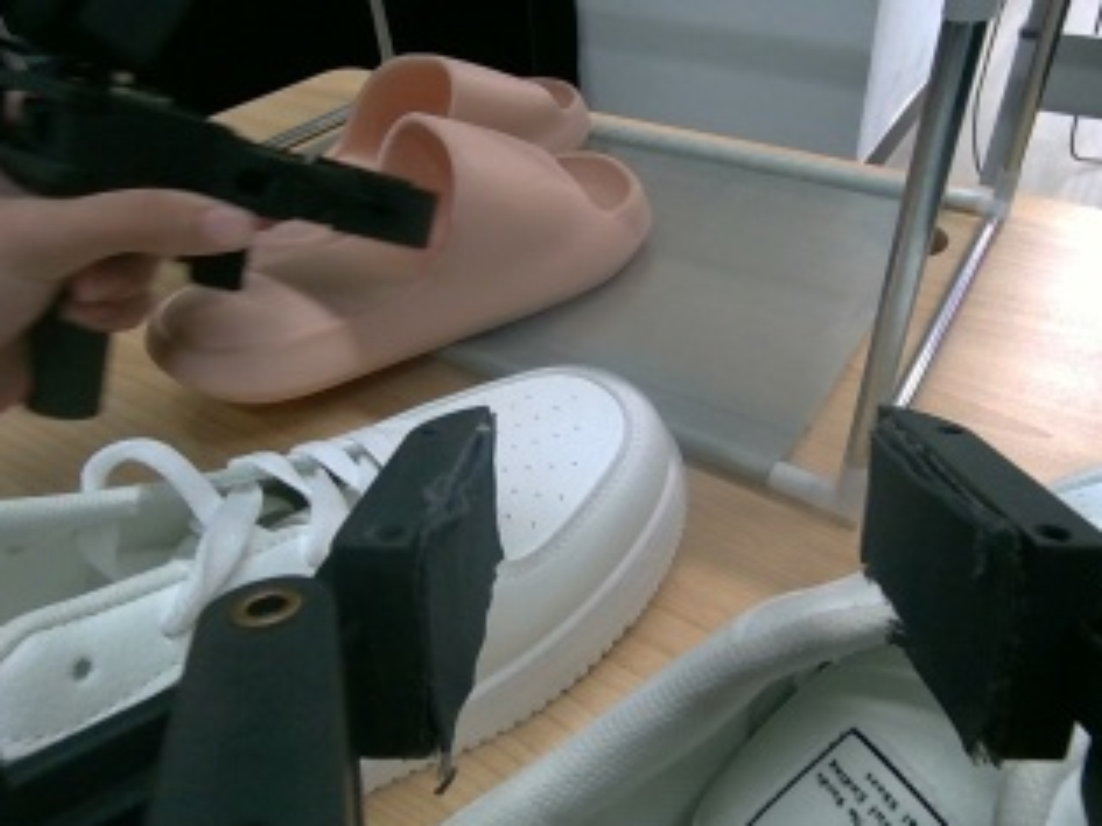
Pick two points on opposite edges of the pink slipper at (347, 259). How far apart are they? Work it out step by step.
True size ≈ 23.2 cm
Endpoints: (147, 335), (612, 161)
Apparent size = √((612 − 147)² + (335 − 161)²) = 496 px
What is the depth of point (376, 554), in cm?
7.1
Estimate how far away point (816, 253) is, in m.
0.405
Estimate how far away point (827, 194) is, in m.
0.455
